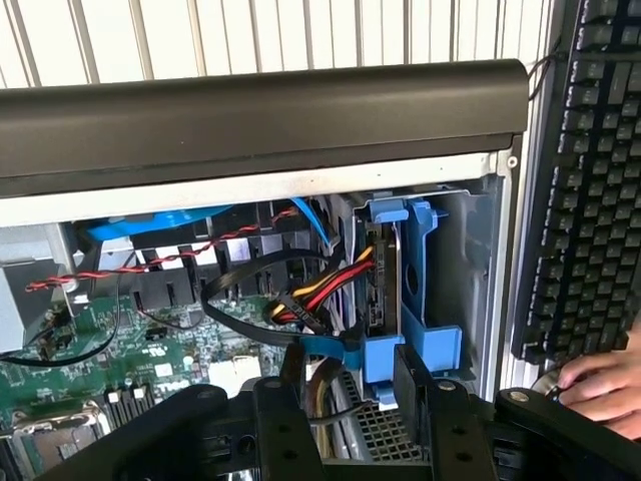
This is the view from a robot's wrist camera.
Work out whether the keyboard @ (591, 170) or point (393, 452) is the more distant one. the keyboard @ (591, 170)
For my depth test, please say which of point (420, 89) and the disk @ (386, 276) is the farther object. the disk @ (386, 276)
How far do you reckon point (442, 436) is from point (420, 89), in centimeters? 13.1 cm
